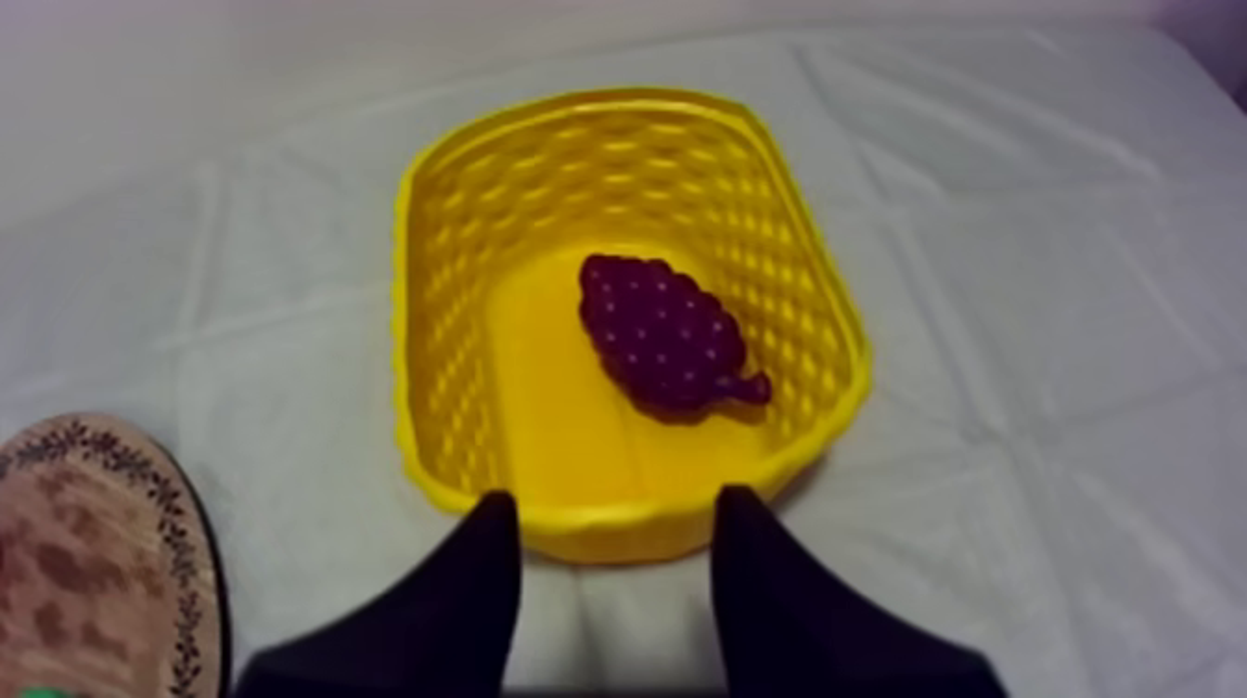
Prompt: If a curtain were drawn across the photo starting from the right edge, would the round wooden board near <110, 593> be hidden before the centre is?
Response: no

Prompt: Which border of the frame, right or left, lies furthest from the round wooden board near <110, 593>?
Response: right

